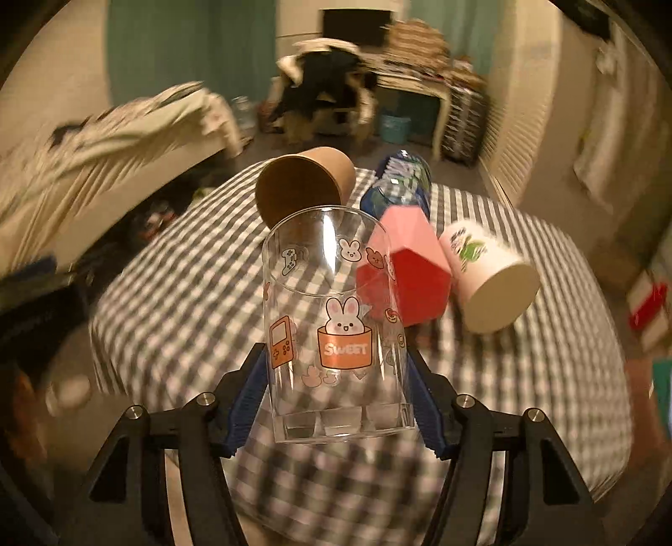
> Work out how far pixel <408, 83> is from the camera's viewpoint.
About 160.0 cm
> The blue bottle seen at <398, 181> is how far from the camera?
About 21.6 cm
> Is the camera closer to the checked tablecloth seen at <168, 294> than to the brown paper cup seen at <302, 188>?
Yes
> In this picture, how far from the camera is pixel <296, 203>?
About 27.5 cm
> I'd like to know how much farther pixel <233, 209> is than the white printed cup seen at <491, 277> from where the camera is.
About 14.5 cm
> What distance separates pixel <394, 410> from the camera?
About 8.5 cm
